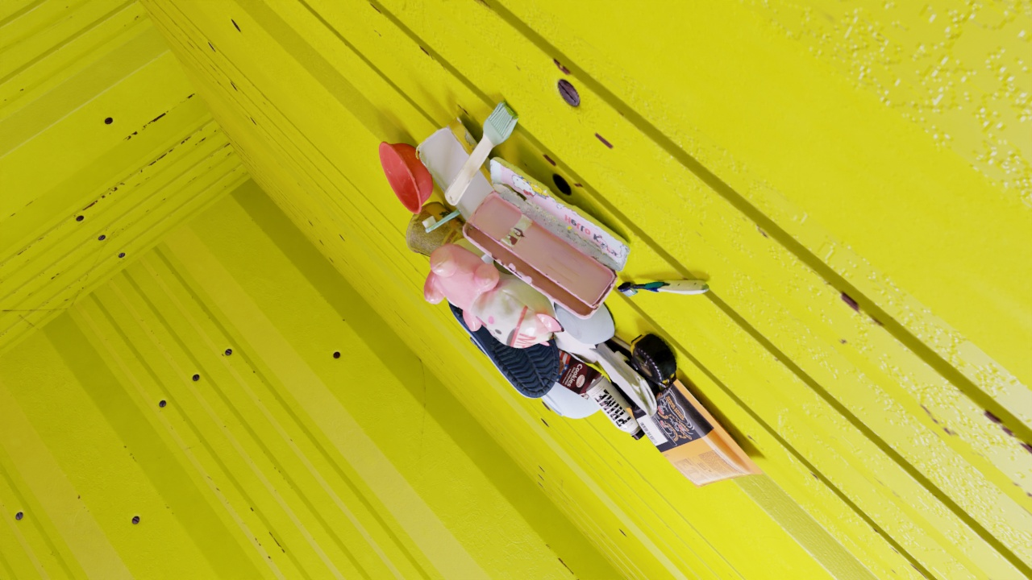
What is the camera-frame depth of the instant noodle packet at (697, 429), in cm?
105.4
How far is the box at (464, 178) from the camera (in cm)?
99.2
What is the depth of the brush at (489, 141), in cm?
92.4
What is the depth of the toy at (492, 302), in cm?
106.1
